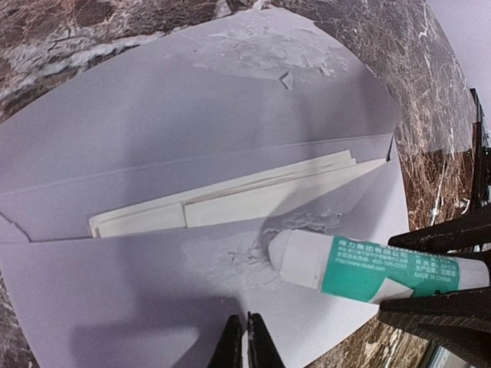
Prompt: Between the claim that the white-and-green glue tube is further left than the envelope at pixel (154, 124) and the claim that the envelope is further left than the white-and-green glue tube, which is mistaken, the second claim or the first claim?
Response: The first claim.

Prompt: Were the white-and-green glue tube dragged directly away from the gripper, would it drift right or left in this view?
Response: Right.

Prompt: Moving sideways at a steady speed, the envelope would exit the picture slowest by heading which way, left or right?
Response: Right.

